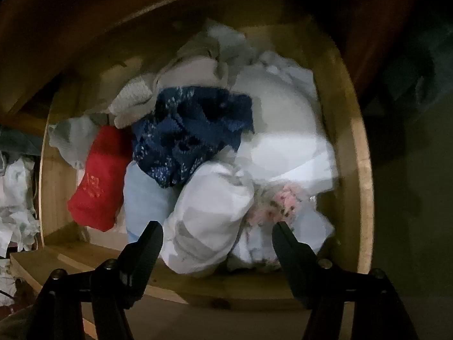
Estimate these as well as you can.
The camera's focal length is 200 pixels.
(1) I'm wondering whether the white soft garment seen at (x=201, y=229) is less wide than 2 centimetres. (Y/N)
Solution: N
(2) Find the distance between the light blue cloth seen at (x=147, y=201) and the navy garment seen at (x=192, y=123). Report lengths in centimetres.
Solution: 9.1 centimetres
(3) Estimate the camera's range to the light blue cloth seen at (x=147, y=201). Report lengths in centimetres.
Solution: 16.8 centimetres
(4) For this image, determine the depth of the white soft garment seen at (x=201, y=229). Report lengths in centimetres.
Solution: 13.3 centimetres
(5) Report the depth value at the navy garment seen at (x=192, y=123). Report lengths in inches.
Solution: 4.5 inches
